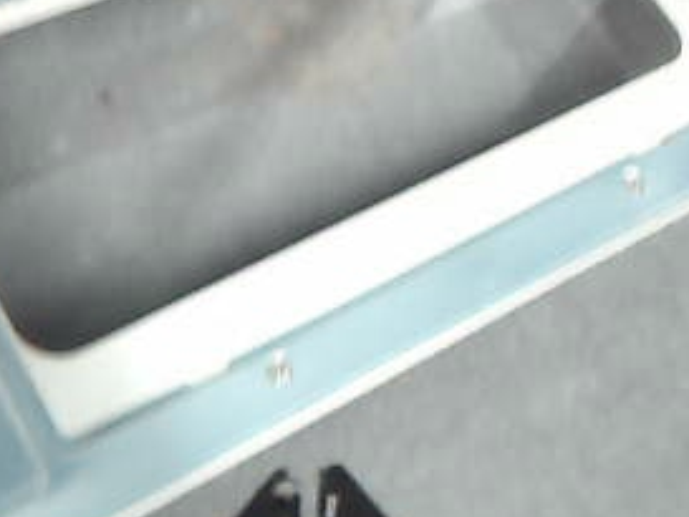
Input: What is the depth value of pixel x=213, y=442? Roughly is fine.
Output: About 27cm from the camera.
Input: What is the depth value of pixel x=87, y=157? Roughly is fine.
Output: About 33cm from the camera.
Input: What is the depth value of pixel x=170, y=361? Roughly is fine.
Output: About 28cm from the camera.
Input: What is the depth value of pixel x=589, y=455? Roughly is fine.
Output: About 34cm from the camera.
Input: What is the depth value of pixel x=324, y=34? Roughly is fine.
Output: About 37cm from the camera.
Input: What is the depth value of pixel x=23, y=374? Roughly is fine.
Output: About 26cm from the camera.
